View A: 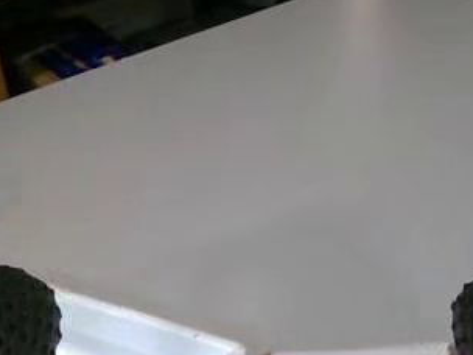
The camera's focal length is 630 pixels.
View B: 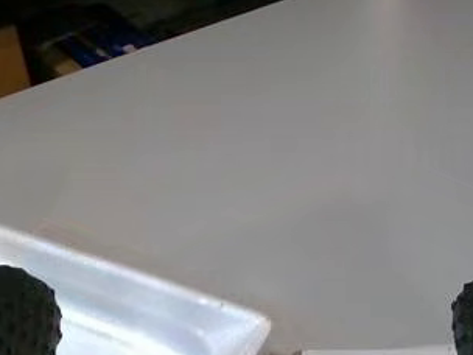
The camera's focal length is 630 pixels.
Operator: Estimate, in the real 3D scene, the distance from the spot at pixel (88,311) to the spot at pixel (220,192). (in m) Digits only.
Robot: 0.129
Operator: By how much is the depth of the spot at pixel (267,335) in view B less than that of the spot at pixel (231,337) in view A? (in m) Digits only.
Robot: 0.047
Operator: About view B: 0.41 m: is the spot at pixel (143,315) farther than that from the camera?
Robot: no
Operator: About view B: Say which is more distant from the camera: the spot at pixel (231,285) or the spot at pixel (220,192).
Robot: spot at pixel (220,192)
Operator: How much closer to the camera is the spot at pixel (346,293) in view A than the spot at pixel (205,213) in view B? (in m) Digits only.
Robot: 0.070
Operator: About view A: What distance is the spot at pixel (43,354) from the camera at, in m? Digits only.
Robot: 0.092
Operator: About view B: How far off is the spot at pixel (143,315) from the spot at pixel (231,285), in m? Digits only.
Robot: 0.059
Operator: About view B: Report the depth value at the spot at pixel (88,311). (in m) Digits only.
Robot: 0.259
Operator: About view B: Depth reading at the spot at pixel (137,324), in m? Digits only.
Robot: 0.241
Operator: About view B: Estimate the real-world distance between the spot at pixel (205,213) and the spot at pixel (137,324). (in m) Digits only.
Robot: 0.114
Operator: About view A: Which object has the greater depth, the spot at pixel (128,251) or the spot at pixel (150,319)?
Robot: spot at pixel (128,251)
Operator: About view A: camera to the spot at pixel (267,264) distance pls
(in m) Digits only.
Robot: 0.305
